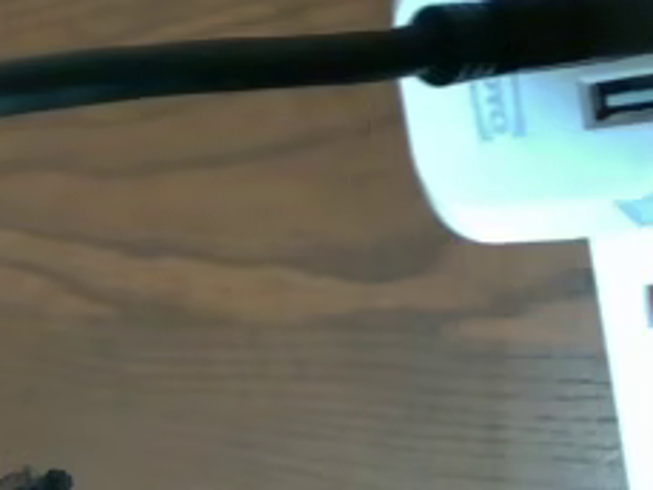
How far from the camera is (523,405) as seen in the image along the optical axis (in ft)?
0.72

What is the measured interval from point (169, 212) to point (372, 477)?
10.1 cm

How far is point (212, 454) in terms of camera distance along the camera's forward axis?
312 millimetres

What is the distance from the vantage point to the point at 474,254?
218 mm

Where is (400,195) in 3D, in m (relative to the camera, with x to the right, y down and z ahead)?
(0.019, -0.012, 0.230)

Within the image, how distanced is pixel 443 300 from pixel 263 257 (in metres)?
0.06

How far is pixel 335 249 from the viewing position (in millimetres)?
250

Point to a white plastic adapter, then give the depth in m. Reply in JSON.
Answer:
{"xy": [591, 103], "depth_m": 0.123}

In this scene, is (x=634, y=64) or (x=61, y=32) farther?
(x=61, y=32)

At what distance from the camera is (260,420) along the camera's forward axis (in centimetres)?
29.0

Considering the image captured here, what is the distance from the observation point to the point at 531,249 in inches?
8.13

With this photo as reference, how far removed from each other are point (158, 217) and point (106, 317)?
0.05 m

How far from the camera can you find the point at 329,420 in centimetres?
26.9

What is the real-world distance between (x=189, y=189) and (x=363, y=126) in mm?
74

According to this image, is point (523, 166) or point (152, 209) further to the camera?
point (152, 209)

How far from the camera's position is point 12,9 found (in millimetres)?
329

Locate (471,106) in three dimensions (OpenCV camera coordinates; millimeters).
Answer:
(22, -21, 138)

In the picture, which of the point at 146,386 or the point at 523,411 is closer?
the point at 523,411
